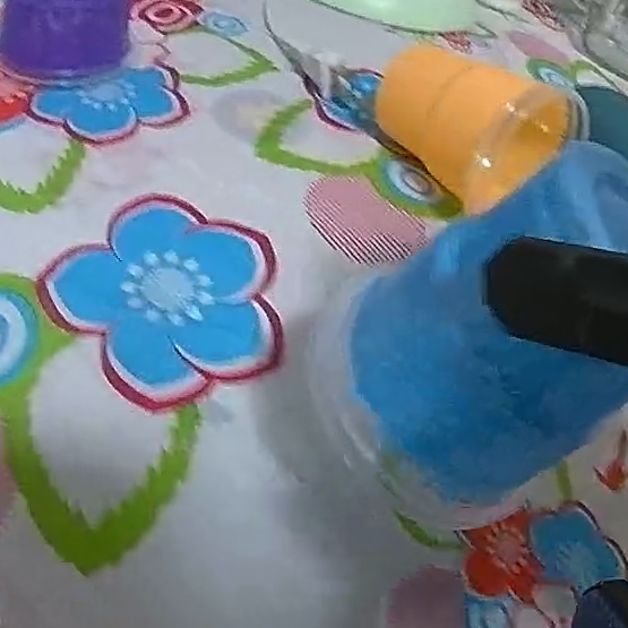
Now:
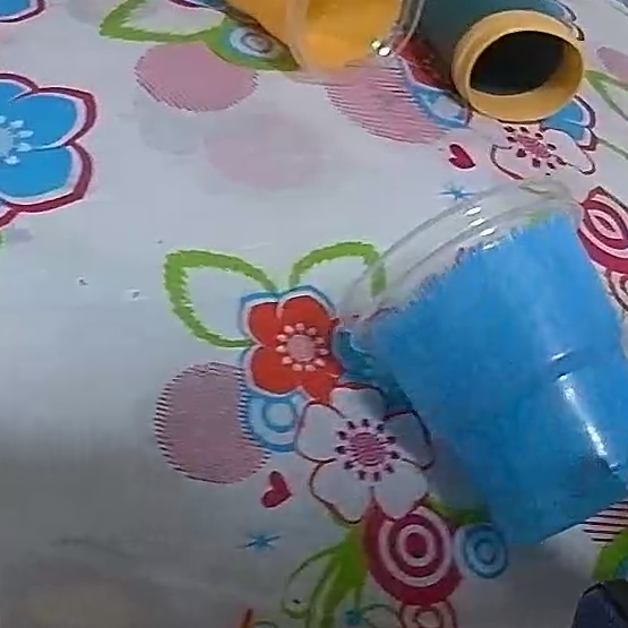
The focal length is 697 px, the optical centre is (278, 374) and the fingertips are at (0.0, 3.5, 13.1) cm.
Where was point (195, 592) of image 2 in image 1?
out of view
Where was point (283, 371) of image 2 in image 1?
[494, 573]
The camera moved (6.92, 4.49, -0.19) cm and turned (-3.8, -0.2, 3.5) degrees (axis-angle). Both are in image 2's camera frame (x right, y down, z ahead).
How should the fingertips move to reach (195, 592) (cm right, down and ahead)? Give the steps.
Same point in image 1: out of view, so can't triangulate
Depth by eye ≈ 16.7 cm
Right of the camera ≈ -2.1 cm
Down from the camera ≈ 5.4 cm
From the fingertips = (right, down, depth) − fingertips = (-2.1, 5.4, 16.7) − (0.0, 3.5, 13.1) = (-2.1, 1.9, 3.6) cm
Between the fingers? no
